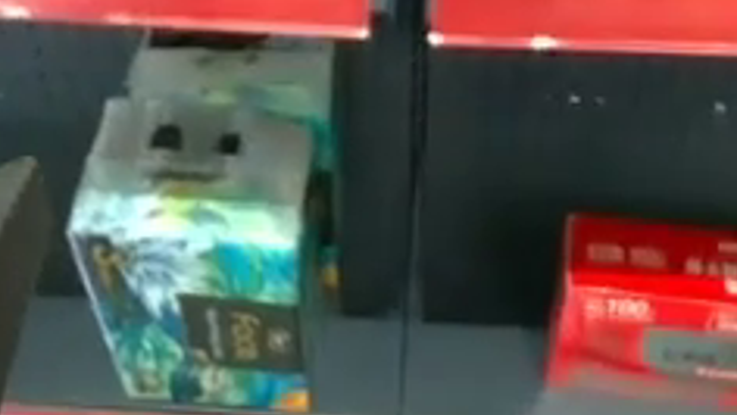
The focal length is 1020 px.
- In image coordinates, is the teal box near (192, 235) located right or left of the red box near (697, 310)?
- Left
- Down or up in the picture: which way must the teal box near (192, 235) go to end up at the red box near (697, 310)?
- Down
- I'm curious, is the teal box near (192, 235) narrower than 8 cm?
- No
